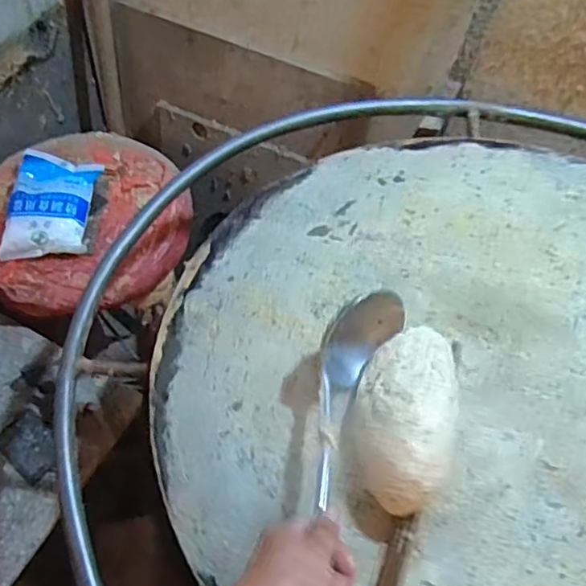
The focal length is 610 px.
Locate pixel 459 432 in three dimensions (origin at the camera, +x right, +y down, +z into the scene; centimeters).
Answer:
(14.1, 12.3, 54.5)

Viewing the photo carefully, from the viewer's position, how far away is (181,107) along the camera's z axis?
1.217m

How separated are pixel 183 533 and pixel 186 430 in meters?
0.090

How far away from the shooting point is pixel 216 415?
0.535m

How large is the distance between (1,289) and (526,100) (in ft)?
2.559

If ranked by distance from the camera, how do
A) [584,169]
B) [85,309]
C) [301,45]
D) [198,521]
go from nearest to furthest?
[198,521]
[85,309]
[584,169]
[301,45]

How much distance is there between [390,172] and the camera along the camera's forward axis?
0.728m

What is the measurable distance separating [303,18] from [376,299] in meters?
0.632

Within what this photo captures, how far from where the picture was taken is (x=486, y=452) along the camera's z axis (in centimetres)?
53.9

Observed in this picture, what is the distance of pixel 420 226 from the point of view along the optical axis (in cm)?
68.2

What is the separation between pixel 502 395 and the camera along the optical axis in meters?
0.573

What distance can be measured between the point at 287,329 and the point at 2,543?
0.411m

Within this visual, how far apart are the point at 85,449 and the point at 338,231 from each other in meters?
0.391

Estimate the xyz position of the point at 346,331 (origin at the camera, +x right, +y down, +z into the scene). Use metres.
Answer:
(0.045, 0.037, 0.563)

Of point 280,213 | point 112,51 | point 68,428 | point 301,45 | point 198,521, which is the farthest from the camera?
point 112,51

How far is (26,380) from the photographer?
740mm

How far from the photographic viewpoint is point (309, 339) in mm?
587

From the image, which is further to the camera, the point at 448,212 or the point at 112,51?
the point at 112,51

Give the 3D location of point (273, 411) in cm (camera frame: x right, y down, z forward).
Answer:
(-1.9, 10.8, 54.1)

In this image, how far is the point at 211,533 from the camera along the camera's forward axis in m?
0.479

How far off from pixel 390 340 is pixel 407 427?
0.324 feet

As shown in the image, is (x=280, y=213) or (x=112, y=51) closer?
(x=280, y=213)
